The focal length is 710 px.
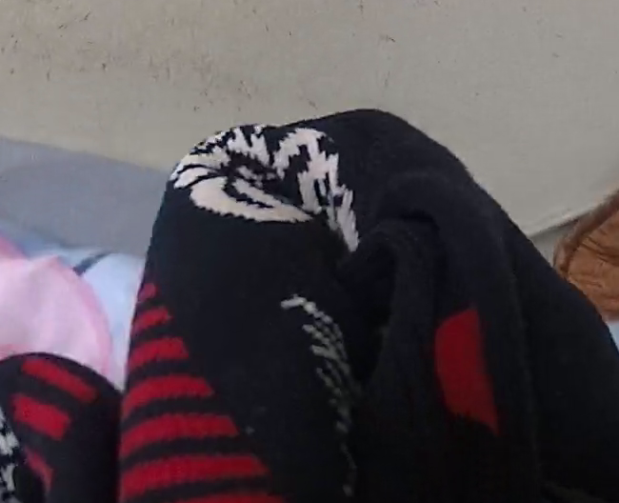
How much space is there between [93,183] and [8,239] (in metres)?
0.054

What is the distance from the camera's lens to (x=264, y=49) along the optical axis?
0.256 meters

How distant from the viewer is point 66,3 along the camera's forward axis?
22.3 centimetres

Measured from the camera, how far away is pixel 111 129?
0.876 feet

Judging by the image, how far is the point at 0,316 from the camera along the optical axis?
190 mm

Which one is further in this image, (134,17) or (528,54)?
(528,54)

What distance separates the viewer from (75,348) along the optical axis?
193 millimetres

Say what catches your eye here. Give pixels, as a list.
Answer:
- small black knit garment [389,360]

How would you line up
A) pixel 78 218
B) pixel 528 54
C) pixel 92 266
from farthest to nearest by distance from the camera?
pixel 528 54, pixel 78 218, pixel 92 266

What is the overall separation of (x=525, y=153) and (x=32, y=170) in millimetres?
218

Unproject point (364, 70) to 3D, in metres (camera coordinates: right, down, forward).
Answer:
(0.021, -0.071, 0.273)

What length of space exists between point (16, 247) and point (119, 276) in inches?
1.38

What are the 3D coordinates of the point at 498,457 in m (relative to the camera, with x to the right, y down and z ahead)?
(0.027, 0.029, 0.097)

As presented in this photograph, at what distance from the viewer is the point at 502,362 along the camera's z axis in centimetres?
10.2

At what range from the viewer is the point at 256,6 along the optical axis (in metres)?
0.242

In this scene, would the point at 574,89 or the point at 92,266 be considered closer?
the point at 92,266

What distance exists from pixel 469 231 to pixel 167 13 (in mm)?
167

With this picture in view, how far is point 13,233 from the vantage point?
0.215 meters
